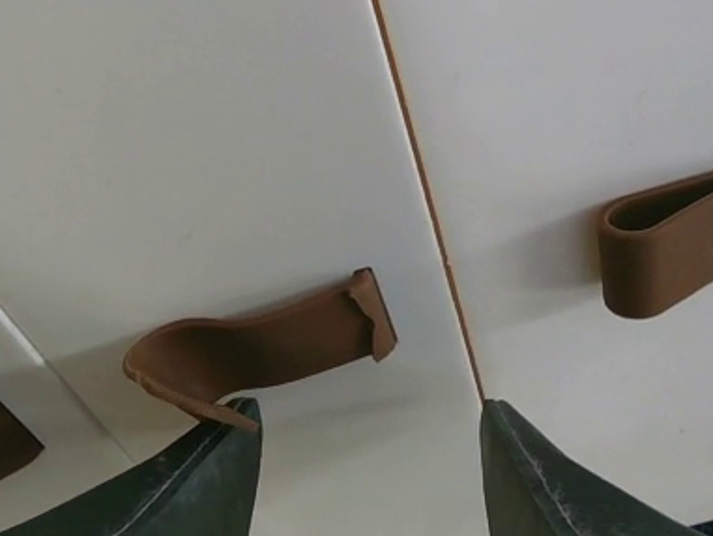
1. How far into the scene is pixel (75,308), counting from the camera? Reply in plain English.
Seen from the camera, pixel (75,308) lies at a depth of 0.134m.
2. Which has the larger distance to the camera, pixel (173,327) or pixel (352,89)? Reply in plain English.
Between pixel (173,327) and pixel (352,89), the one lying at greater depth is pixel (173,327).
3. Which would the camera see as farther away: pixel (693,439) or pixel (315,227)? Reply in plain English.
Of pixel (693,439) and pixel (315,227), the one farther from the camera is pixel (693,439).
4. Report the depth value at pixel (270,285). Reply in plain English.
The distance between the lens and pixel (270,285) is 0.135m.
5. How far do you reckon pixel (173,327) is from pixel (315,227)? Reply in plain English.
The distance separating pixel (173,327) and pixel (315,227) is roughly 0.034m.
